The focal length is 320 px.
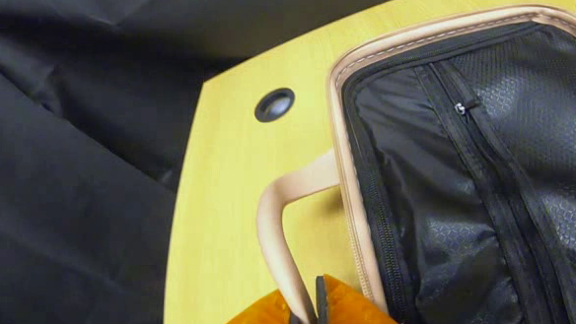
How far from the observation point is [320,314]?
105 millimetres

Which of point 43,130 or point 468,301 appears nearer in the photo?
point 468,301

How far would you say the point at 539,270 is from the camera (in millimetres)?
104

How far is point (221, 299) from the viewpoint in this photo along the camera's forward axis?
216 mm

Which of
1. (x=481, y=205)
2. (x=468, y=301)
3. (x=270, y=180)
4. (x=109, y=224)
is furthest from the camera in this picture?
(x=109, y=224)

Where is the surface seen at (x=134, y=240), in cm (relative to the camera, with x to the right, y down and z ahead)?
(-26.3, 15.4, 47.4)

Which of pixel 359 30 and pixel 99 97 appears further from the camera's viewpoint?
pixel 99 97

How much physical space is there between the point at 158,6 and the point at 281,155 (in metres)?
0.30

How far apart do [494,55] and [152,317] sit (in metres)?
0.64

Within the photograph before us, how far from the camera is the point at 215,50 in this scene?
1.405ft

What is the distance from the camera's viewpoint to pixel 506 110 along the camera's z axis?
15.6 centimetres

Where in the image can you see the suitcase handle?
(271,228)

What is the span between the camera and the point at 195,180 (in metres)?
0.32

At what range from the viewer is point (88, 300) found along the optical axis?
39.2cm

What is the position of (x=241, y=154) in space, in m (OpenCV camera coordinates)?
(-0.047, -0.009, 0.311)

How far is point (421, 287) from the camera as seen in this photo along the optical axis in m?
0.13

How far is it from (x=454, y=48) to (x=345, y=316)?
20.9 centimetres

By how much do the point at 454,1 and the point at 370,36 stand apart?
126 millimetres
